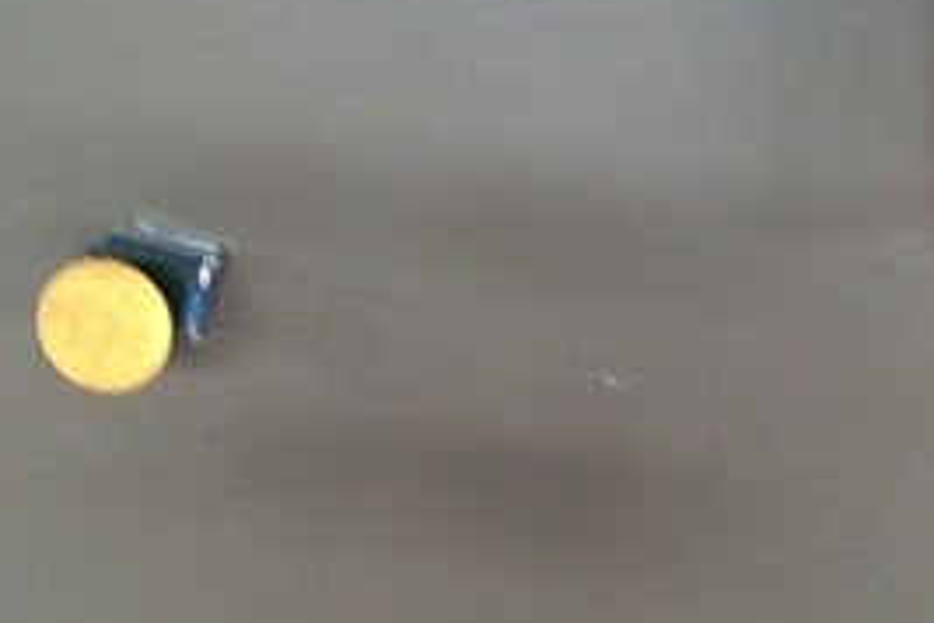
**Question:** Looking at this image, is the yellow button too wide for a gripper whose fingers open to 0.02 metres?
**Answer:** Yes.

**Question:** Which horizontal direction must the yellow button itself travel to be centred in the picture?
**Answer:** right

